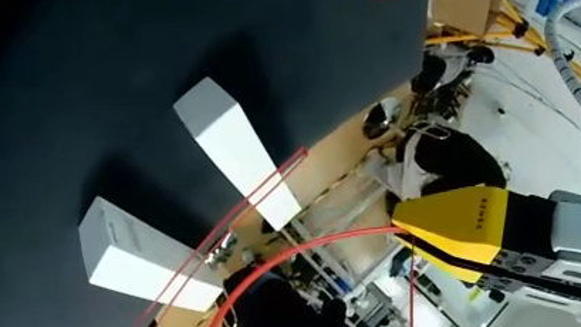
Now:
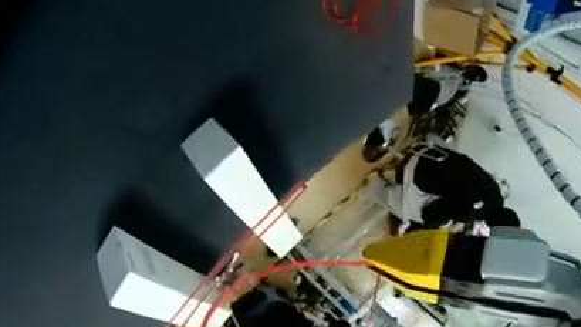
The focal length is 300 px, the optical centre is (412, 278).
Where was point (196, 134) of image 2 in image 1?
[191, 93]
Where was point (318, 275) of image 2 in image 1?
[314, 252]
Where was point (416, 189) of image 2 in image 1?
[417, 168]
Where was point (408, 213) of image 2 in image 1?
[407, 192]
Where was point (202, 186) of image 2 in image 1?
[194, 151]
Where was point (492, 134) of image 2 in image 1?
[495, 116]
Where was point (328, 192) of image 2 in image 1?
[326, 168]
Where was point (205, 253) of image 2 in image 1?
[195, 226]
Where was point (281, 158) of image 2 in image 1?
[281, 123]
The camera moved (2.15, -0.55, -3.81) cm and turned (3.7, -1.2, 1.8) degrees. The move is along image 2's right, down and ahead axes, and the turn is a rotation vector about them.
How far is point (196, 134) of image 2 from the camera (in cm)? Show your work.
Same point in image 1: (191, 93)
Lens distortion: too large to triangulate
Depth ~ 30.2 cm
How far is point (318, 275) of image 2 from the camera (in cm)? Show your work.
Same point in image 1: (314, 252)
Lens distortion: small
Corrected for the turn = (314, 252) rotated by (-3.7, 1.2, -1.8) degrees = (321, 274)
Disparity in x = 321 - 318 = 3 px, too small to triangulate
Depth ~ 210.4 cm
